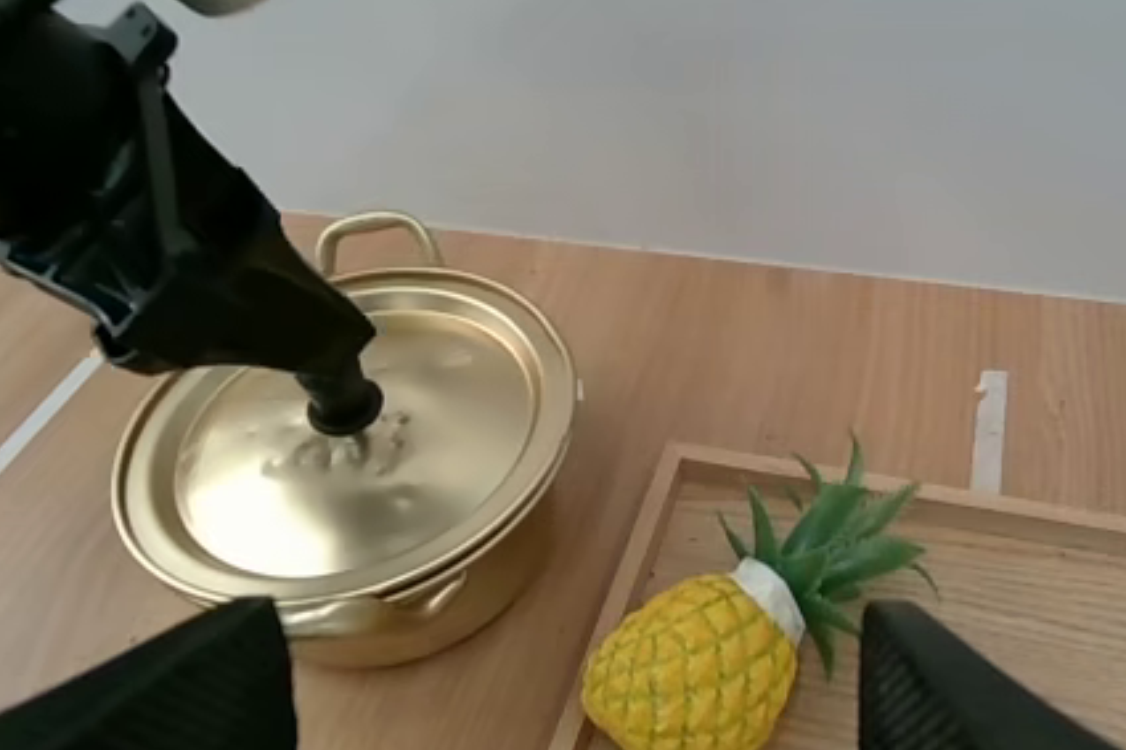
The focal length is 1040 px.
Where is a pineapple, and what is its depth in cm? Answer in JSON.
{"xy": [692, 677], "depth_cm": 31.0}
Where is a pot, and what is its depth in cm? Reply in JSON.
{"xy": [393, 536], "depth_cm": 34.3}
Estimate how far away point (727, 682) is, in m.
0.312
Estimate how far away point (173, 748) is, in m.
0.091
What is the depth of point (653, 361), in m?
0.500
